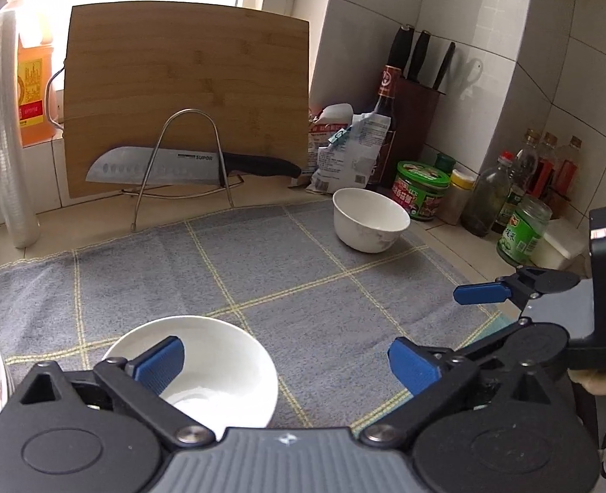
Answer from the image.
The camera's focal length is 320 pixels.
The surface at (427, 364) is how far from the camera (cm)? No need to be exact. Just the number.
10
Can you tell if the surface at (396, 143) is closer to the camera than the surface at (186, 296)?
no
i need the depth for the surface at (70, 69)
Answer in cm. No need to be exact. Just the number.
26
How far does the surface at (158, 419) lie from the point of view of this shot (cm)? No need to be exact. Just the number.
6
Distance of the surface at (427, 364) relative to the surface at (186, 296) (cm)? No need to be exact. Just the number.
26
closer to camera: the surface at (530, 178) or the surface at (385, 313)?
surface at (385, 313)
